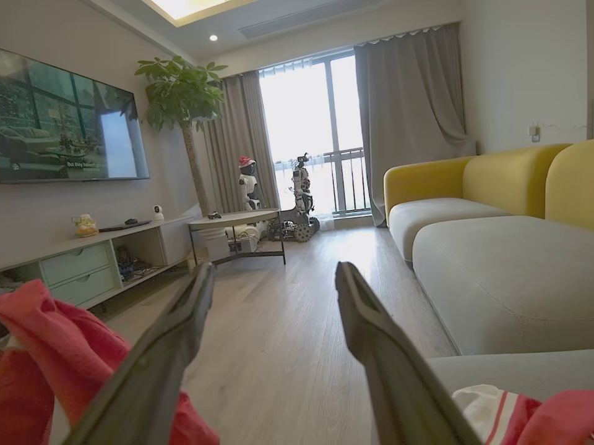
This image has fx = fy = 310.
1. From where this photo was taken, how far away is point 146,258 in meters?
2.25 m.
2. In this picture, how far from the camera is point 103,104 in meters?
2.24 m.
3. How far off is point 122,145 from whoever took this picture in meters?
2.37 m.
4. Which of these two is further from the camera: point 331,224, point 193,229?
Point 331,224.
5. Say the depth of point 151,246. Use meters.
2.23 m.
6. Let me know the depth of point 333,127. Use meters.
3.90 m.
